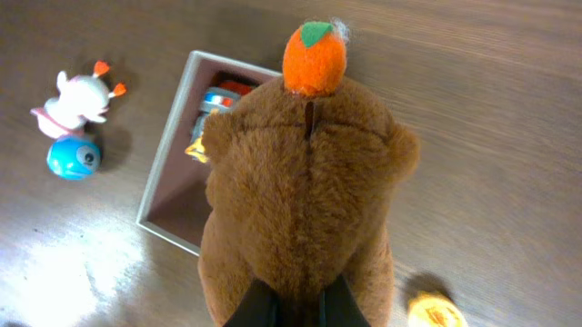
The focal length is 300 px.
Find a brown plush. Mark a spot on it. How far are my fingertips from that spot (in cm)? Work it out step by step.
Where the fingertips would meet: at (287, 270), depth ≈ 9.5 cm
Brown plush: at (304, 178), depth ≈ 7.7 cm
Forward = object depth - fingertip depth = 7.7 - 9.5 = -1.8 cm
Right of the fingertips ≈ 0.4 cm
Down from the fingertips ≈ -3.1 cm
Distance = √(forward² + right² + down²) = √((-1.8)² + 0.4² + (-3.1)²) = 3.6 cm
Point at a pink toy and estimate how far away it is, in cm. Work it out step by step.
Location: (77, 108)
Opposite edges: (51, 137), (106, 64)
Apparent span = √((106 - 51)² + (137 - 64)²) = 91 px
Actual span ≈ 12.8 cm
Depth = focal length × actual span / apparent span = 300 × 12.8 / 91 = 42.2 cm
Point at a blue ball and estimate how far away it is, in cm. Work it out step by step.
Location: (74, 158)
Opposite edges: (63, 178), (83, 138)
Apparent span = √((83 - 63)² + (178 - 138)²) = 45 px
Actual span ≈ 5.9 cm
Depth = focal length × actual span / apparent span = 300 × 5.9 / 45 = 39.3 cm
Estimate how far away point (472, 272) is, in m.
0.310
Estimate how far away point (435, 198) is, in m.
0.324
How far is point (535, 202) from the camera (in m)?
0.300
